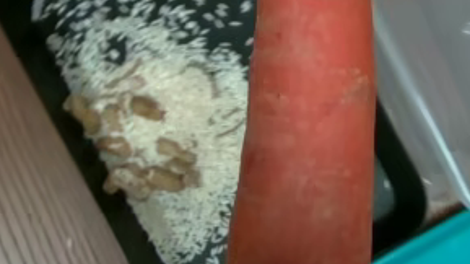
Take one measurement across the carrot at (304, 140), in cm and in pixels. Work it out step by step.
Physical size ≈ 2.2 cm
Edges: (246, 139), (372, 142)
Size in pixels = sqrt((372 - 246)^2 + (142 - 139)^2) = 126 px
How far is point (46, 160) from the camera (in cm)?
35.8
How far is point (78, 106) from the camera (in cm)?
34.0
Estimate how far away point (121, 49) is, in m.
0.358
